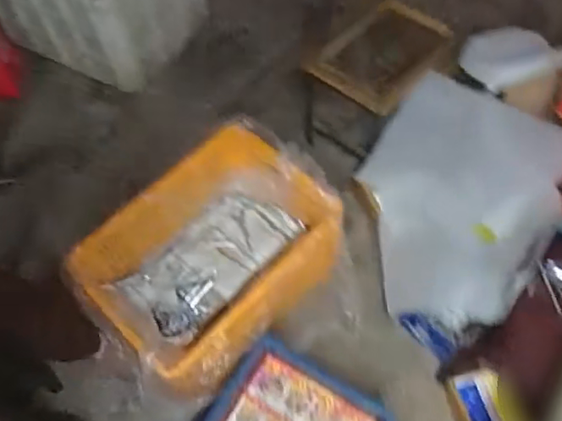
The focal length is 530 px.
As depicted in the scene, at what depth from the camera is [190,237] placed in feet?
4.12

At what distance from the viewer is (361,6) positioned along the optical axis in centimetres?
174.5

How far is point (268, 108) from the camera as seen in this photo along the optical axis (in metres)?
1.46

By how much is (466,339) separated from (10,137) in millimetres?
1324

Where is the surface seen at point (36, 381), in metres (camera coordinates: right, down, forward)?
(-0.512, 0.359, 1.108)

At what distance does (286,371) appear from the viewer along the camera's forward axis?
1.02 metres

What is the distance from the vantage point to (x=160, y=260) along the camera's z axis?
47.69 inches

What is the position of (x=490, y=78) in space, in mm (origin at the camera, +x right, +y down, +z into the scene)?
(454, -287, 1145)

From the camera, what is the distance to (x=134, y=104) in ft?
5.09

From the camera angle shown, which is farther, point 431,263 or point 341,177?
point 341,177

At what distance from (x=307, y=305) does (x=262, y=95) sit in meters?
0.63

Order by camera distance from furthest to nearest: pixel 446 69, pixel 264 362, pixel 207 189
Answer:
pixel 446 69 → pixel 207 189 → pixel 264 362

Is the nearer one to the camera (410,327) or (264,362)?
(264,362)

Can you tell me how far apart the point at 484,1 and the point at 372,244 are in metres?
1.01

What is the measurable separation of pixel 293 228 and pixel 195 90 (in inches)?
22.65

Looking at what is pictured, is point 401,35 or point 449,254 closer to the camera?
point 449,254

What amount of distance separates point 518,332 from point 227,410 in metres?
0.55

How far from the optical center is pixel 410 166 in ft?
3.90

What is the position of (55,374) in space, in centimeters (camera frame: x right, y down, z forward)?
(-48.0, 35.0, 112.6)

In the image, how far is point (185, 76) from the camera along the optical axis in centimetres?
157.6

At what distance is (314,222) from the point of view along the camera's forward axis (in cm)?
109.0

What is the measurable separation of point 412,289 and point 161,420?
23.03 inches

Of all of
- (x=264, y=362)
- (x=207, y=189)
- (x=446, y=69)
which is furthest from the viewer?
(x=446, y=69)
